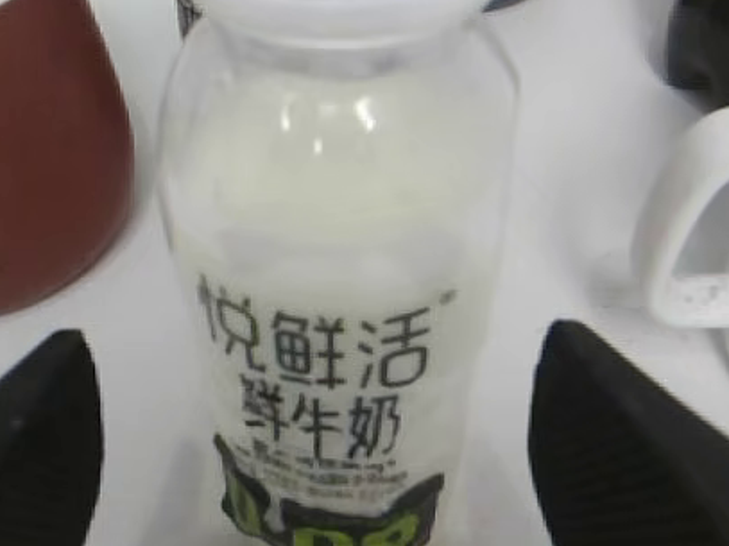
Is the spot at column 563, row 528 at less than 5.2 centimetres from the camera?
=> no
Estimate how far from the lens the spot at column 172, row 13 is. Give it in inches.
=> about 12.7 inches
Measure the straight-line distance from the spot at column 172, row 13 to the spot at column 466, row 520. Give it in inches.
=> about 8.7 inches
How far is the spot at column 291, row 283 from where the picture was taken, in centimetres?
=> about 11.2 centimetres
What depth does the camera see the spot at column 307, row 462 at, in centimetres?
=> about 14.2 centimetres
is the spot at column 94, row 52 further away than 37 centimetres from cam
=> no
